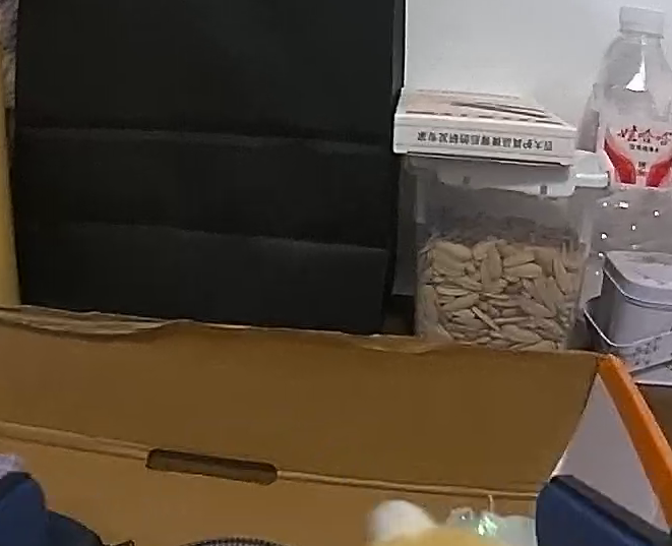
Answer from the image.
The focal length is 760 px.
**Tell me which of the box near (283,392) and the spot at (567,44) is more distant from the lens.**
The spot at (567,44) sits farther back.

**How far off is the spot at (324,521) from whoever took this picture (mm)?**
Close to 296 millimeters.

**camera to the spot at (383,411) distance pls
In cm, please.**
31.0 centimeters.

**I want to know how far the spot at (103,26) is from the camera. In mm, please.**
Looks like 455 millimeters.

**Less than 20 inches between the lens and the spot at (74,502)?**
yes

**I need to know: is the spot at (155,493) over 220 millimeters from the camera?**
yes

